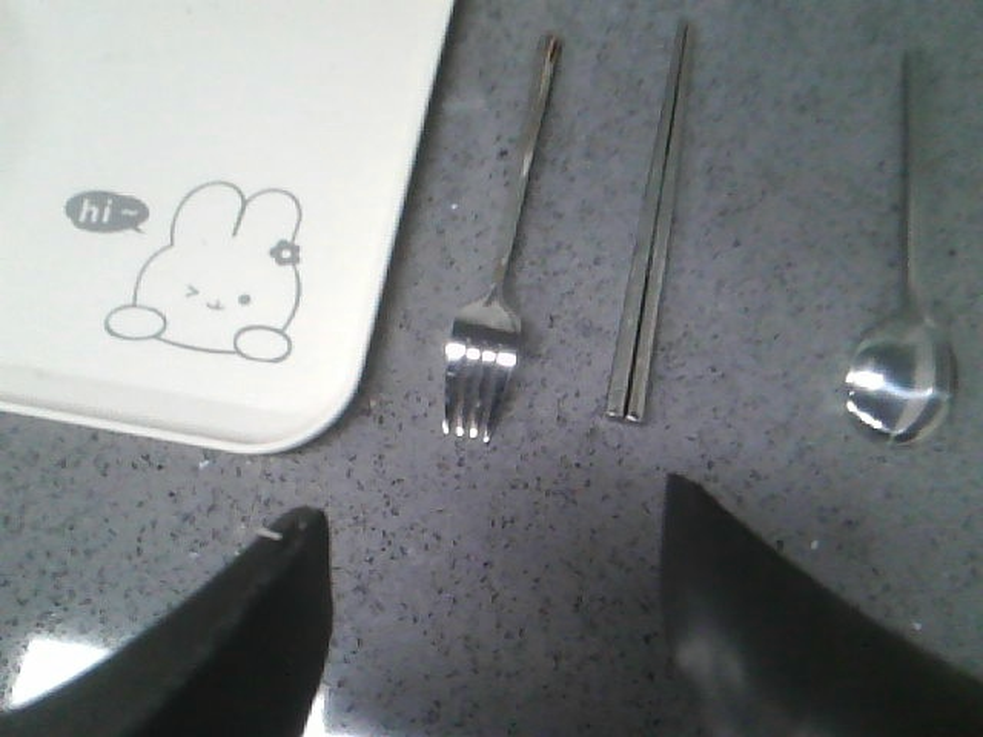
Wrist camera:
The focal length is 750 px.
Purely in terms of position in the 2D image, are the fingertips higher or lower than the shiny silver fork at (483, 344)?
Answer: Lower
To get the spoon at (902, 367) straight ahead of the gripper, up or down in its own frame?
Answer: Down
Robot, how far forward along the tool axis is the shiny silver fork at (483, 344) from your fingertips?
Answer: Approx. 16 centimeters
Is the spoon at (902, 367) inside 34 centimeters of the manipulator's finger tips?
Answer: Yes
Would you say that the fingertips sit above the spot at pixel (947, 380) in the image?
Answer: No
